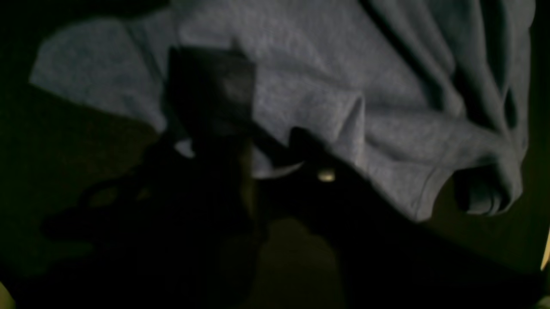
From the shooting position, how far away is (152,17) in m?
0.098

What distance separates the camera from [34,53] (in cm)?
9.6

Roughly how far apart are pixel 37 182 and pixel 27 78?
4.6 centimetres

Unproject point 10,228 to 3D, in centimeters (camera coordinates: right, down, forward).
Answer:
(-12.1, 3.4, 10.5)

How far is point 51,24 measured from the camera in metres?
0.096

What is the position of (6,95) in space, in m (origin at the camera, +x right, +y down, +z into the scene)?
(-0.112, -0.025, 0.096)

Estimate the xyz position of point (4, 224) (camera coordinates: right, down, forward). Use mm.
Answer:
(-123, 32, 104)

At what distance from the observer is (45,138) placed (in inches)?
4.00

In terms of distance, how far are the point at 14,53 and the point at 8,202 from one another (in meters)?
0.065

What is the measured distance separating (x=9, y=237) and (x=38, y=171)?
1.33 inches

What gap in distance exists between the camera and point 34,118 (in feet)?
0.328

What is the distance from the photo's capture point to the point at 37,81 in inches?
3.72

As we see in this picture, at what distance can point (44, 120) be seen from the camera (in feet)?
0.323

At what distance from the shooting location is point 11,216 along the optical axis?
105 millimetres

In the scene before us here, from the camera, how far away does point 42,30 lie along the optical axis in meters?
0.095

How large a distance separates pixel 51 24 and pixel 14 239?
0.097 m
